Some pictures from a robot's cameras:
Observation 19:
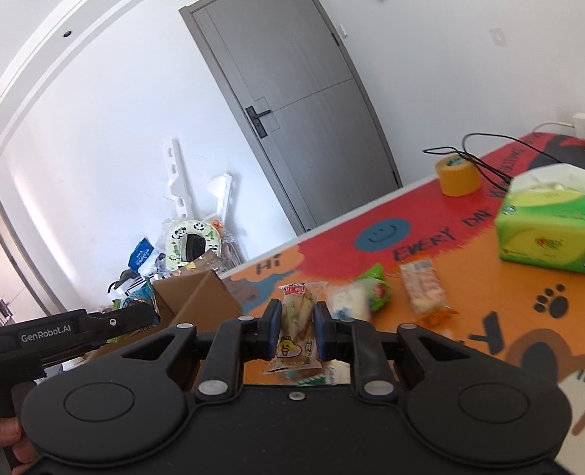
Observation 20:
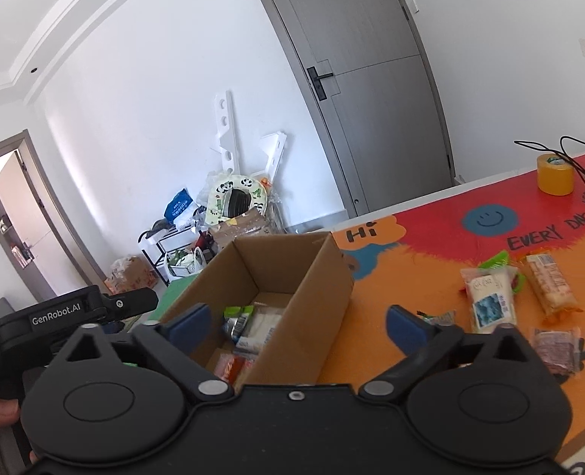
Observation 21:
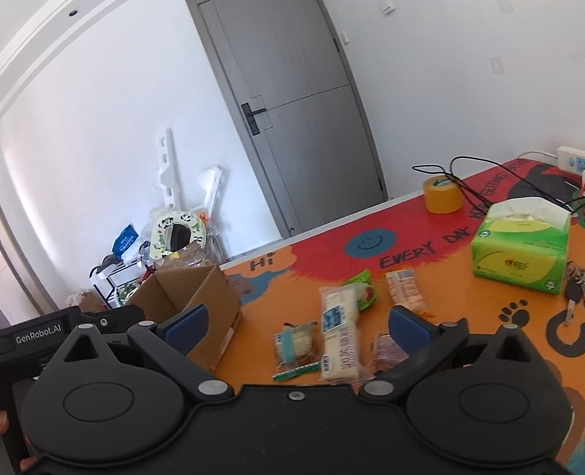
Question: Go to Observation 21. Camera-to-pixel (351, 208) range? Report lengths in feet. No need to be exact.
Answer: 7 ft.

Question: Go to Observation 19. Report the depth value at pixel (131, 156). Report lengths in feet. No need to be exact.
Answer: 6 ft.

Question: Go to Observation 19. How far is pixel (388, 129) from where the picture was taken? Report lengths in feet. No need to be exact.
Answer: 6 ft.

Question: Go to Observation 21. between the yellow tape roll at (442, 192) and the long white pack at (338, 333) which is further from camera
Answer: The yellow tape roll.

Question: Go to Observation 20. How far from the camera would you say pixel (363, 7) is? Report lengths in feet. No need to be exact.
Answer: 4 ft.

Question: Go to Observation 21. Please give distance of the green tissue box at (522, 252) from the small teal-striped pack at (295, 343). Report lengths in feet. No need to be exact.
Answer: 1 ft.

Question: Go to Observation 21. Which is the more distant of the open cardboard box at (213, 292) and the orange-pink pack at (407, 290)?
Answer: The open cardboard box.

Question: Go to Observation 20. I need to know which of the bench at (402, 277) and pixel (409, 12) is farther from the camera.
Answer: Pixel (409, 12).

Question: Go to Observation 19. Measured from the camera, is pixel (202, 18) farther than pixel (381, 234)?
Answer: Yep.

